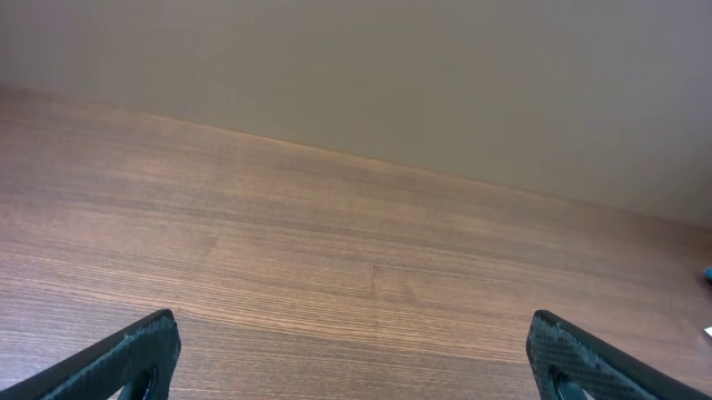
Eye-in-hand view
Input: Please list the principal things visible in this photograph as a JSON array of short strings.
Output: ["wood-grain surface", "plain grey wall", "two dark gripper fingers", "partly visible teal item"]
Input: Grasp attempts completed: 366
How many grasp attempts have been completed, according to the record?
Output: 366 grasp attempts
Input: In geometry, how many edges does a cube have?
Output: 12 edges
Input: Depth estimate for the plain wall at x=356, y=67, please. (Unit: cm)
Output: Roughly 54.2 centimeters from the viewpoint.
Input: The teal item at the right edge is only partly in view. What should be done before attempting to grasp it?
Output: Move the camera to see it fully
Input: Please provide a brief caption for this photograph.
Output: Open gripper above a wooden surface
